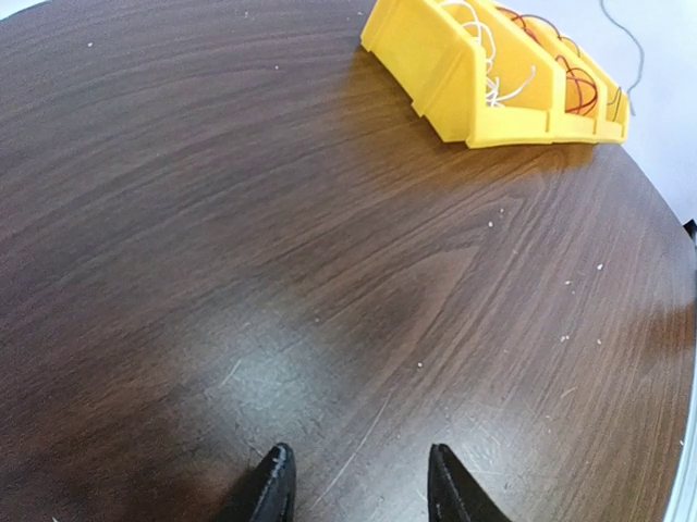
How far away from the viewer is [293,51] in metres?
0.257

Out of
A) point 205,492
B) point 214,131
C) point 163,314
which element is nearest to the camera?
point 205,492

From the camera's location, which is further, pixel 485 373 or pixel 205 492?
pixel 485 373

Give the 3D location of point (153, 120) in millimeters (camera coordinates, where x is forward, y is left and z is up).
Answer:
(180, 120, 89)

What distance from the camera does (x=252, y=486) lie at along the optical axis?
69 millimetres

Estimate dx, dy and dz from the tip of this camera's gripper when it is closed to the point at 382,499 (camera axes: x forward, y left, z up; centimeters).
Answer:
(3.9, -0.9, -4.1)

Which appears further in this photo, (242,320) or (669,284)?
(669,284)

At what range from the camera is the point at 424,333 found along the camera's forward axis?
17.6cm

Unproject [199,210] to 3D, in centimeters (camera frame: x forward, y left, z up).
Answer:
(16.5, 7.6, 3.0)

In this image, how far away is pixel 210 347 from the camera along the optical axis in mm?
139

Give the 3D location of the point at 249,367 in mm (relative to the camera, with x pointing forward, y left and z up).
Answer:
(141, 43, -38)

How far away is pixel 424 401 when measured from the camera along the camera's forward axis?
0.159 m

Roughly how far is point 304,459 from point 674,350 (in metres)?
0.360

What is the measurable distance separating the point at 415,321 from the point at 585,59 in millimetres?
495

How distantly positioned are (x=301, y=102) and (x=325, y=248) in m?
0.115

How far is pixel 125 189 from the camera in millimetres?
155

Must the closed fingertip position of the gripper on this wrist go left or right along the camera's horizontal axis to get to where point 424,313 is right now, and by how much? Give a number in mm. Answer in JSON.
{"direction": "right", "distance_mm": 32}

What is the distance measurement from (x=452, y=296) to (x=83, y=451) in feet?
0.618

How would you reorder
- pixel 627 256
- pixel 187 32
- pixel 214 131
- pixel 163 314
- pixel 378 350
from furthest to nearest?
1. pixel 627 256
2. pixel 187 32
3. pixel 214 131
4. pixel 378 350
5. pixel 163 314

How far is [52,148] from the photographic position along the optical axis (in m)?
0.148

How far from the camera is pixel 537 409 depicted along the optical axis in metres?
0.178

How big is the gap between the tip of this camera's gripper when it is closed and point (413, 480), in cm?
6.4

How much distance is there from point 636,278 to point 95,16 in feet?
1.826

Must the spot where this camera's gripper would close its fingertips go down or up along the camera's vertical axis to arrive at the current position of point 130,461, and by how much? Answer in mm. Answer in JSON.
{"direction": "down", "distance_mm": 18}

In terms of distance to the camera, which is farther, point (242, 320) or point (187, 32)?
point (187, 32)

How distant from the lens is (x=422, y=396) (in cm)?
16.0

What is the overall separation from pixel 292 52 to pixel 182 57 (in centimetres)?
8.8
